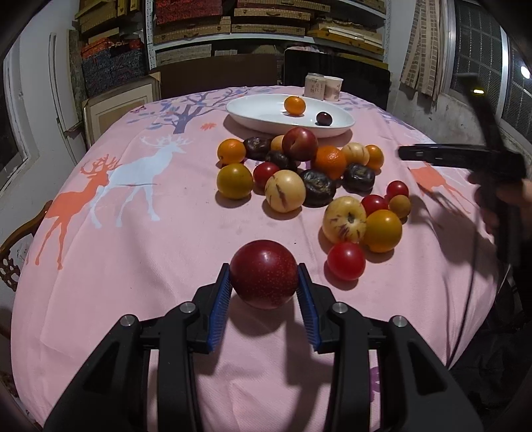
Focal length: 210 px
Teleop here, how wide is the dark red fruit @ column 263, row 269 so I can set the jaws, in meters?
Roughly 0.035m.

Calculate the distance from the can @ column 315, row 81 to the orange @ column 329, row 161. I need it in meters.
Roughly 0.465m.

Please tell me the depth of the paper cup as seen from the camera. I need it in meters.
Roughly 0.529m.

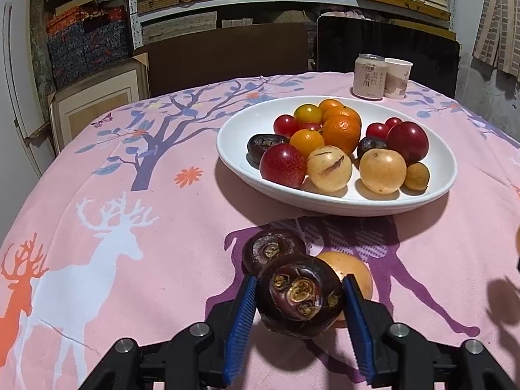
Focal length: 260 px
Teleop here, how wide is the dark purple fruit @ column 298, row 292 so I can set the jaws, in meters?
Roughly 0.038m.

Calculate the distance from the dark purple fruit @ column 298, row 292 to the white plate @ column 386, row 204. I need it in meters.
Roughly 0.094m.

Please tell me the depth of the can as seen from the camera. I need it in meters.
Roughly 0.415m.

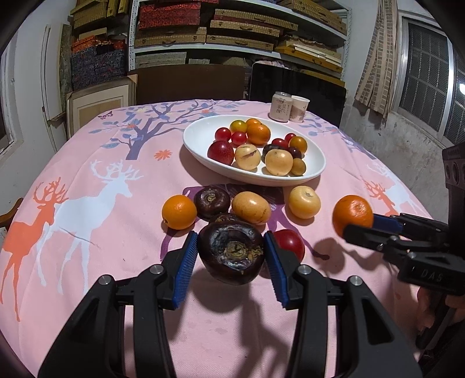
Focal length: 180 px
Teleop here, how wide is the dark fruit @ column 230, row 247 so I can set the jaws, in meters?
Roughly 0.041m.

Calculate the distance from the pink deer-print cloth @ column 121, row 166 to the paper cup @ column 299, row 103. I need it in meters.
Roughly 0.523m.

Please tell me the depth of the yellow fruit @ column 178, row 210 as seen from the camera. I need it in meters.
Roughly 0.169m.

